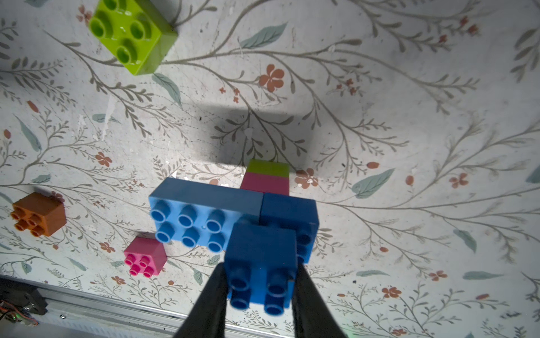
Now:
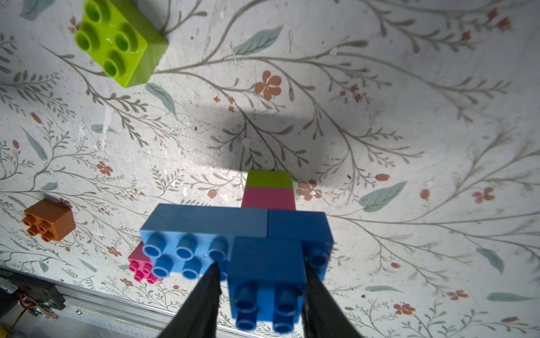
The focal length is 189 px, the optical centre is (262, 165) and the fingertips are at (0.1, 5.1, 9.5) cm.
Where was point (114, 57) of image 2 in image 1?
[127, 44]
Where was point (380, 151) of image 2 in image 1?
[371, 140]
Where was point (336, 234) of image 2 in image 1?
[331, 220]
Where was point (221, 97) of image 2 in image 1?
[227, 89]
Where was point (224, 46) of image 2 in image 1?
[231, 39]
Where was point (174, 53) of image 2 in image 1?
[183, 44]
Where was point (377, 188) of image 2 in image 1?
[368, 175]
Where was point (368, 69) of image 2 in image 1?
[361, 65]
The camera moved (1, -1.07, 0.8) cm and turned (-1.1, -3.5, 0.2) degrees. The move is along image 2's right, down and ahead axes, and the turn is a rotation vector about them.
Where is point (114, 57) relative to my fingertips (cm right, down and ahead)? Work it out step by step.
In image 1: (127, 44)
Lens distortion: small
With the camera's turn undone = (127, 44) rotated by (1.1, 3.5, -0.2) degrees = (142, 44)
Parallax in x = 142 - 114 = 28 px
Pixels from centre = 142 - 262 = -120 px
Depth = (focal length · move right - pixels from centre · move ahead) / parallax = (189 · 1 - (-120) · 0.8) / 28 = (189 - (-96)) / 28 = 285 / 28 = 10.2 cm
Right of the camera ≈ -8.0 cm
Down from the camera ≈ -5.4 cm
Offset = (right, down, depth) - fingertips = (-8.0, -5.4, 10.2) - (0.1, 5.1, 9.5) = (-8.1, -10.5, 0.7) cm
Would the fingertips close on that exact spot? no
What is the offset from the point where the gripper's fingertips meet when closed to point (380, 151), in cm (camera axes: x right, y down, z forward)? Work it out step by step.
In image 1: (371, 140)
Lens distortion: small, but non-square pixels can throw off triangulation
Depth ≈ 12.1 cm
Right of the camera = (x - centre x) · depth / focal length = (380 - 262) · 12.1 / 189 = 7.6 cm
Down from the camera = (y - centre y) · depth / focal length = (151 - 165) · 12.1 / 189 = -0.9 cm
Offset = (right, down, depth) - fingertips = (7.6, -0.9, 12.1) - (0.1, 5.1, 9.5) = (7.5, -6.0, 2.6) cm
Would the fingertips close on that exact spot? no
